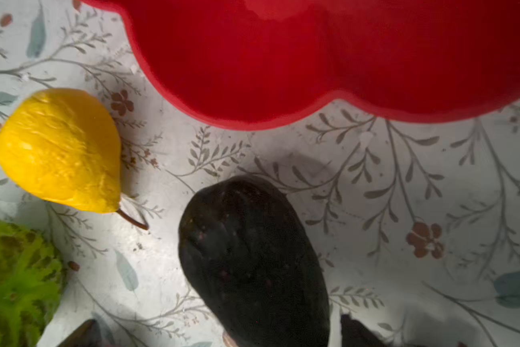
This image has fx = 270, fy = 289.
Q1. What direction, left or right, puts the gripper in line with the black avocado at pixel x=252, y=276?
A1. right

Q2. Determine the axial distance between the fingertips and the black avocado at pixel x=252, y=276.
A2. ~1.4 centimetres

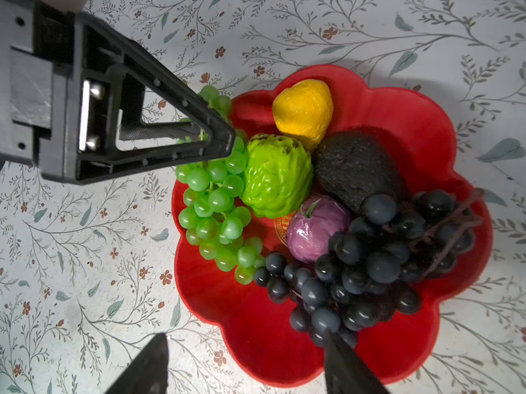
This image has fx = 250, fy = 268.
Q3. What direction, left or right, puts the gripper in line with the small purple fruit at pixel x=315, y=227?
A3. right

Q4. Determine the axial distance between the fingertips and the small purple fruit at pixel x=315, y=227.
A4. ~10.7 centimetres

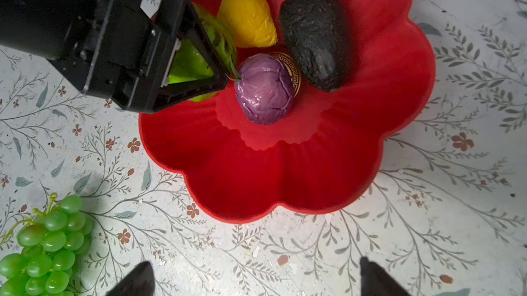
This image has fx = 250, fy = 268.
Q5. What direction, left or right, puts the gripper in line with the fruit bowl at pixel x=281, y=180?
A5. right

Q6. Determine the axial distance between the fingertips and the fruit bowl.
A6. ~10.9 centimetres

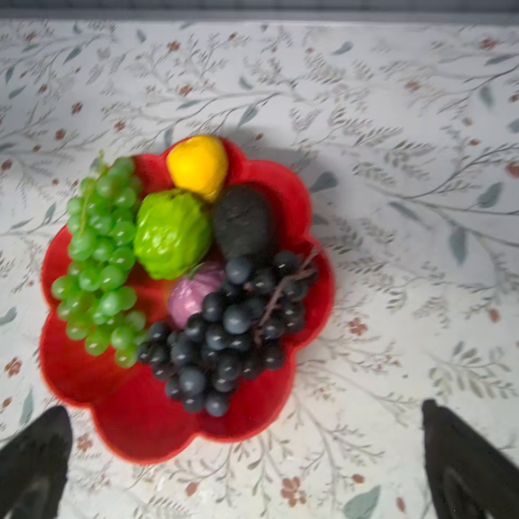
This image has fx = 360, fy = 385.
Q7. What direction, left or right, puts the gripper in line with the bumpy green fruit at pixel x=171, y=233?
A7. left

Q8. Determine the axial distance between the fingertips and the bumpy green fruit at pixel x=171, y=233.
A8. ~19.7 centimetres

